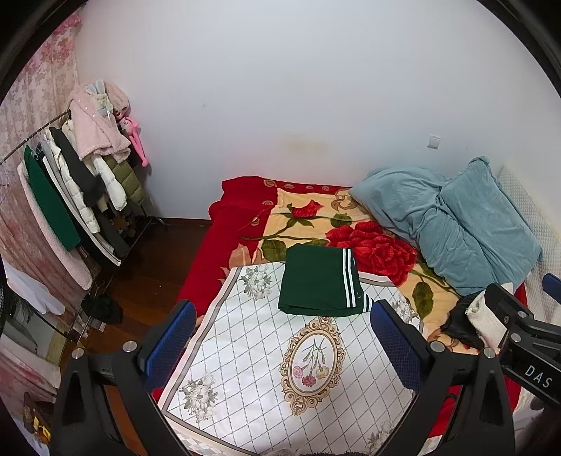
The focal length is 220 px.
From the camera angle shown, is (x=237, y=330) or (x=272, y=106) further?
(x=272, y=106)

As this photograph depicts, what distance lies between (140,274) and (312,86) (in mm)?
1830

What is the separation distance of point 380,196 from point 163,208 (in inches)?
70.71

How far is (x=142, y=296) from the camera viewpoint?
4.273 feet

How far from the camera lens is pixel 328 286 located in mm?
819

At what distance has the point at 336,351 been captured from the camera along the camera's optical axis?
2.269ft

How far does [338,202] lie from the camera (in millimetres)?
1276

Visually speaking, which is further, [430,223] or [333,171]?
[333,171]

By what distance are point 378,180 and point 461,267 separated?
63.9 centimetres

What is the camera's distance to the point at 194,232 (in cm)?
176.7

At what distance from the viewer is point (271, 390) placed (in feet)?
1.90

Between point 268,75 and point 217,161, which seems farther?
point 217,161

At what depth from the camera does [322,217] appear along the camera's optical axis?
1.19 metres

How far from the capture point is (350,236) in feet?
3.57

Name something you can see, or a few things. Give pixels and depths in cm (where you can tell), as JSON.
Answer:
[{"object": "green garment", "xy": [317, 281], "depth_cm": 83.7}, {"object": "rose blanket", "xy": [316, 225], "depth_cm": 115.6}, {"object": "rack", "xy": [36, 133]}, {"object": "white sheet", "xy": [245, 351], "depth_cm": 67.3}]

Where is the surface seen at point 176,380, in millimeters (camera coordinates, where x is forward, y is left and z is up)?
(546, 376, -510)

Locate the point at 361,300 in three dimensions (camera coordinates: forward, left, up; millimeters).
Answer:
(782, -308, -260)

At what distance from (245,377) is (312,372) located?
235 millimetres
